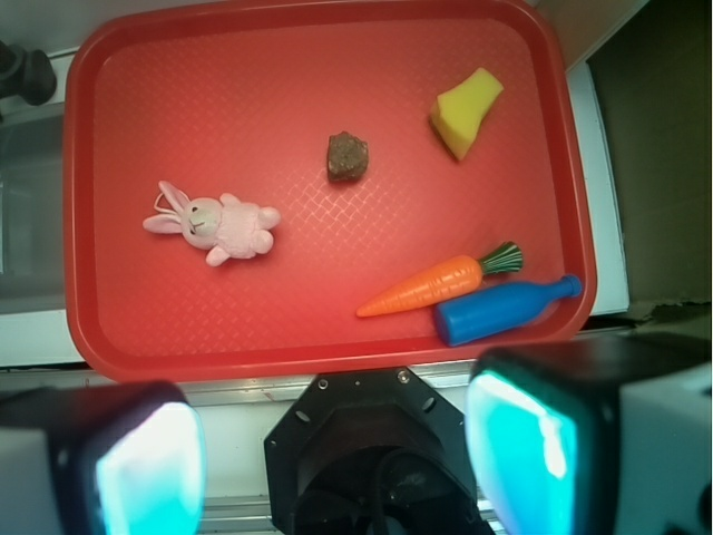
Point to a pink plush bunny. 217,222
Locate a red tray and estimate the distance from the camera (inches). 312,358, 11 inches
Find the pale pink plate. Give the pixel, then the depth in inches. This image doesn't seem to have a pale pink plate in it.
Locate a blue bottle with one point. 501,309
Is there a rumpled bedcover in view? No.
